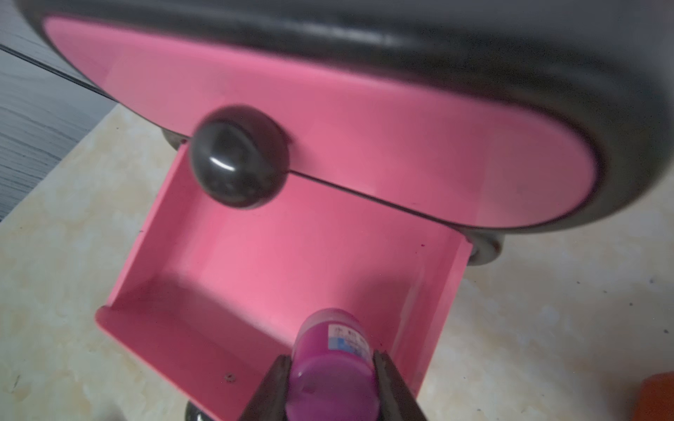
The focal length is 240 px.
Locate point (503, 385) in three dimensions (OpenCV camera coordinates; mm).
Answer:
(127, 112, 174)

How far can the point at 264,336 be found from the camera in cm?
14.4

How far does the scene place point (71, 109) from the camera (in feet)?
1.064

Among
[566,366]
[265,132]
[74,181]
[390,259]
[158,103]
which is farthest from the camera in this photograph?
[74,181]

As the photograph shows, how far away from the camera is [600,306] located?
0.177m

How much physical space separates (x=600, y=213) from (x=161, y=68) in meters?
0.130

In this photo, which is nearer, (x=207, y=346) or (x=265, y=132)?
(x=265, y=132)

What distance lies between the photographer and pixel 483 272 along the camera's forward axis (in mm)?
197

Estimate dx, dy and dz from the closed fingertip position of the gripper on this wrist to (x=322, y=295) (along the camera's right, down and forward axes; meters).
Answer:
(-0.006, -0.010, 0.046)

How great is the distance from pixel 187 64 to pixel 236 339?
0.451 ft

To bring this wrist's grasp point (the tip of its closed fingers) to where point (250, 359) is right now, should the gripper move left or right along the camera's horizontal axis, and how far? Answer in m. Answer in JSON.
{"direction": "left", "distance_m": 0.050}

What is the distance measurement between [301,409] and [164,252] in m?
0.138

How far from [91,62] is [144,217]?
0.766ft

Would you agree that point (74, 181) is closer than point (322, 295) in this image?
No

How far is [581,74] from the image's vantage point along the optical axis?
40 mm

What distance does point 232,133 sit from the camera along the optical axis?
2.56 inches

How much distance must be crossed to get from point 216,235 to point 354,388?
0.129m

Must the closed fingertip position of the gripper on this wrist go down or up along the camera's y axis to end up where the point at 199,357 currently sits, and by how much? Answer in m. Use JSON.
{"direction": "down", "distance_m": 0.021}

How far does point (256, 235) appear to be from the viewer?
155mm

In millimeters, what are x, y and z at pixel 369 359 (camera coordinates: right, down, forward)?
(13, 43, 81)

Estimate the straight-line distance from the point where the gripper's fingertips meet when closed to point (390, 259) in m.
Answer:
0.061

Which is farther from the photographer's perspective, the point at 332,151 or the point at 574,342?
the point at 574,342

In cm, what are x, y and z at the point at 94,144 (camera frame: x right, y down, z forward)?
(-32.5, -10.1, 32.2)

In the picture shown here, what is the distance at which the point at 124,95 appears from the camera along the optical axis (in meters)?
0.101

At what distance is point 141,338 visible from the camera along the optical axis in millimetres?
133

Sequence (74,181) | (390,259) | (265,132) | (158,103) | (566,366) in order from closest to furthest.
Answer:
1. (265,132)
2. (158,103)
3. (390,259)
4. (566,366)
5. (74,181)
